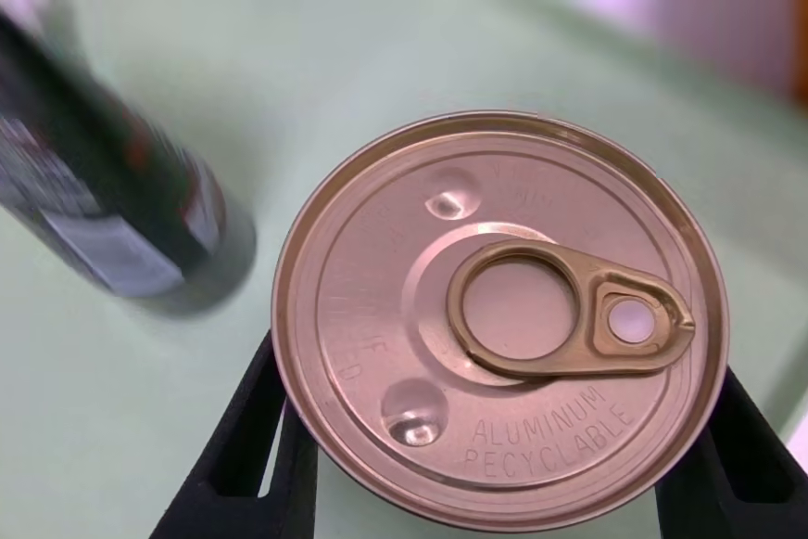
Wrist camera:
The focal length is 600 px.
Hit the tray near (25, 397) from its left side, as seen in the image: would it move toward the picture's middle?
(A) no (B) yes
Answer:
(B) yes
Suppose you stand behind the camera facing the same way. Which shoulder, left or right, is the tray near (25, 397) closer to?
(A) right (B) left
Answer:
(B) left
